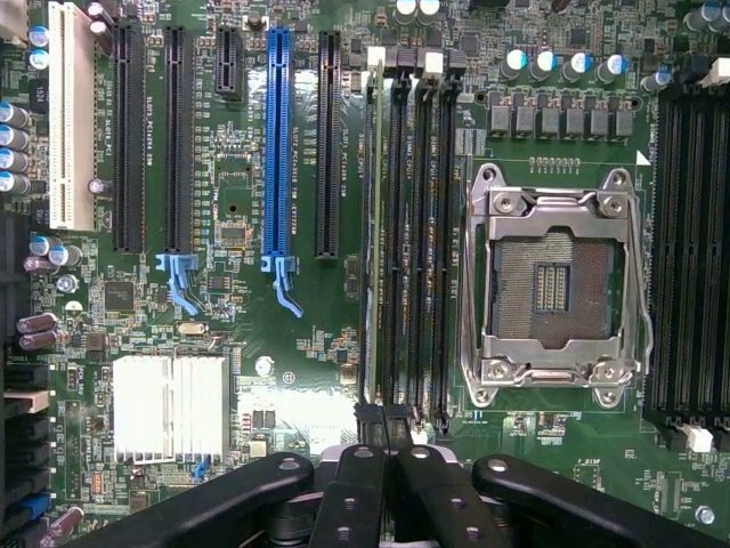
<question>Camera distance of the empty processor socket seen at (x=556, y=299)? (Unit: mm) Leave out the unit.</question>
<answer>190</answer>
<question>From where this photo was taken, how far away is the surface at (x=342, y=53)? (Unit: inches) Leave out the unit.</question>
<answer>7.3</answer>
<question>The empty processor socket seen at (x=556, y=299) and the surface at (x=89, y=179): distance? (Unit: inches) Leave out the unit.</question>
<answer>7.7</answer>
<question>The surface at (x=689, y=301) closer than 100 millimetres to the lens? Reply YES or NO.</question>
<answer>NO</answer>
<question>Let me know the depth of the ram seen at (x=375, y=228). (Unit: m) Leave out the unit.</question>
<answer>0.184</answer>
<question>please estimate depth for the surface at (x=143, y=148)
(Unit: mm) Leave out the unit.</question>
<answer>185</answer>
